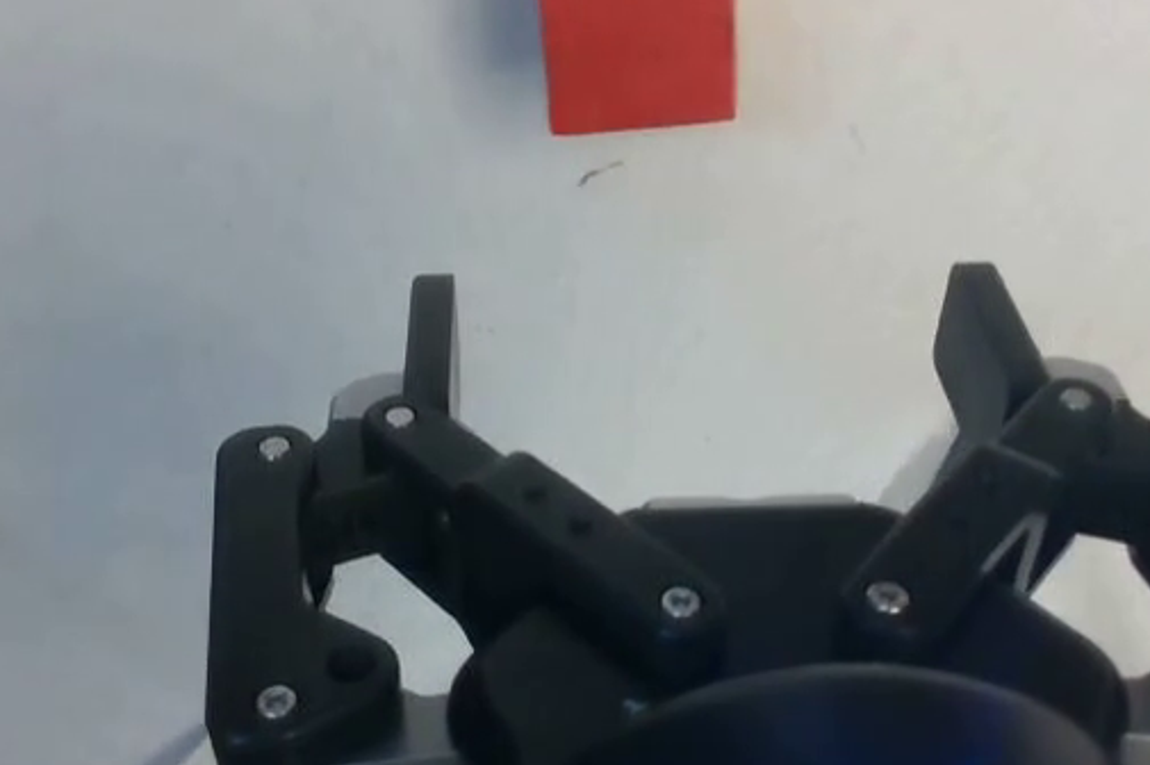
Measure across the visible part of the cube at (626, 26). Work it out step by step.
Physical size ≈ 4.8 cm
Edges: (544, 29), (735, 24)
Size in the image = √((735 - 544)² + (29 - 24)²) = 191 px
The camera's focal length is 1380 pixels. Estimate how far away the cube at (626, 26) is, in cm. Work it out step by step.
Depth = focal length · physical size / size in the image = 1380 · 4.8 / 191 = 34.7 cm
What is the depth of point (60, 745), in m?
0.623
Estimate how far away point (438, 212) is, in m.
0.442
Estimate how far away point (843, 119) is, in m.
0.416
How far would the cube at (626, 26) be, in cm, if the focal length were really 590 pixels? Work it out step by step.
Depth = focal length · physical size / size in the image = 590 · 4.8 / 191 = 14.8 cm
